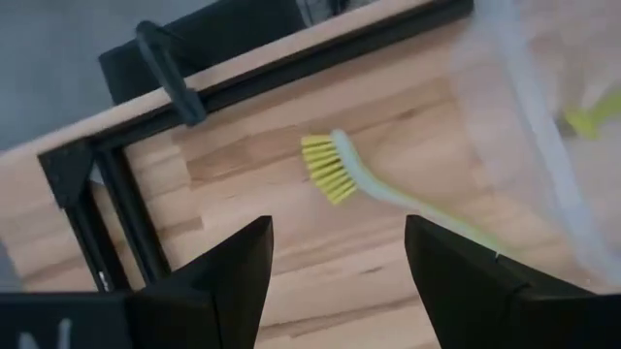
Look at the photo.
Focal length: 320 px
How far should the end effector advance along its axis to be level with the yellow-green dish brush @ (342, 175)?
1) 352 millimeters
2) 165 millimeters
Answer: 2
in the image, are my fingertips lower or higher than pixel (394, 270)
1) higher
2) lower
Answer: 1
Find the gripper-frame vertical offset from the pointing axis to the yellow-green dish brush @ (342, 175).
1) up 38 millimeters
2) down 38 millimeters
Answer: 2
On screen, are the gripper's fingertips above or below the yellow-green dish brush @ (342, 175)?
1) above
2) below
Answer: 2
